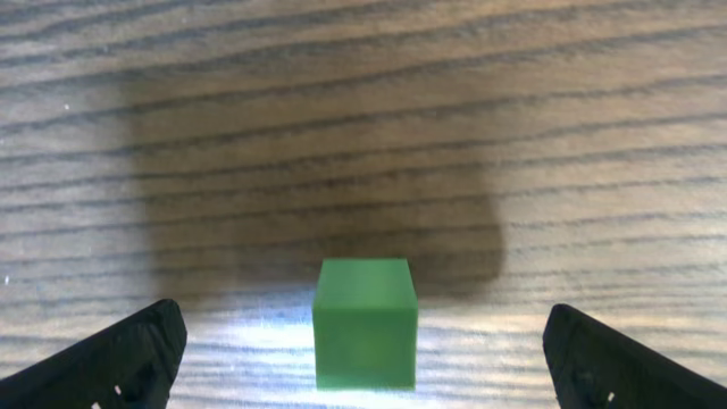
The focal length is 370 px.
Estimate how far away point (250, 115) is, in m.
0.108
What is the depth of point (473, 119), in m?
0.109
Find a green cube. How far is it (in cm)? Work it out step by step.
Pixel: (365, 305)
Edge pixels: (365, 259), (365, 387)
Size in the image = 387 - 259 = 128 px
Real size ≈ 3.6 cm
Depth = focal length × real size / size in the image = 370 × 3.6 / 128 = 10.4 cm
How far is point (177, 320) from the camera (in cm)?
10.1
